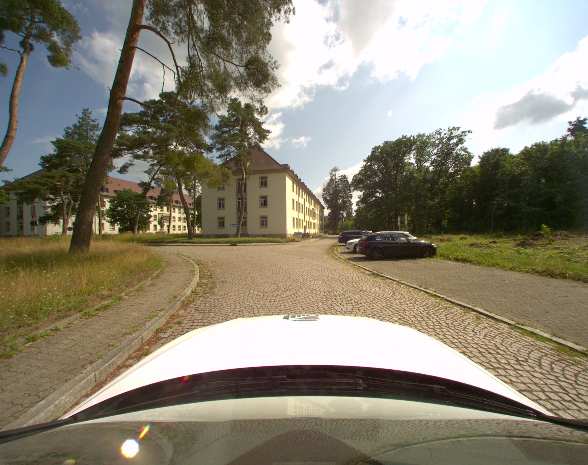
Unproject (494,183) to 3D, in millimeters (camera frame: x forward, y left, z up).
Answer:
(48026, -42953, 10338)

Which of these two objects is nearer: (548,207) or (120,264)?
(120,264)

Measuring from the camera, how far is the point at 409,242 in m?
11.8

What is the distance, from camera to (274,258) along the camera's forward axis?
12.4 m

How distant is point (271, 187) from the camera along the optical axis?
38.8 metres

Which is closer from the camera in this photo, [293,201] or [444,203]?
[293,201]

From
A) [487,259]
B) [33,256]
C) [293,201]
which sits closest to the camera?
[33,256]

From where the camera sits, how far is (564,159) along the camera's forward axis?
3451 cm

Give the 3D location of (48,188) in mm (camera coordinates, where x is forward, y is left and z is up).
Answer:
(33223, 37699, 6359)

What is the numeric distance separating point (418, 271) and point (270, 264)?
608 cm

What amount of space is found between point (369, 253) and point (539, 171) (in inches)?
1687

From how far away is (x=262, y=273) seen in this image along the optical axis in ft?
26.3

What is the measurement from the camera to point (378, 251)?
481 inches

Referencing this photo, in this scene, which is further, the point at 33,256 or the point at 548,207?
the point at 548,207

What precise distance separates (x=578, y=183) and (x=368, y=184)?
33.5m

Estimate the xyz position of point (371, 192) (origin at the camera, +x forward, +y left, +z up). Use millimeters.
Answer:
(54602, -18145, 9528)

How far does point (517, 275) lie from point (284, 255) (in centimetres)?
1016

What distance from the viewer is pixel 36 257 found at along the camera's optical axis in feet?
24.6

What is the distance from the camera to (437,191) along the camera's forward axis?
158ft

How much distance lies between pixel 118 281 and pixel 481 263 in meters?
13.0

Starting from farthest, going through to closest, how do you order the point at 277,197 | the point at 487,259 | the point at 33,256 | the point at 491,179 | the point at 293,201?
the point at 491,179, the point at 293,201, the point at 277,197, the point at 487,259, the point at 33,256

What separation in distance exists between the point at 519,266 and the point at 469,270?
1.75 metres

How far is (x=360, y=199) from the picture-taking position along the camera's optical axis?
64533 mm
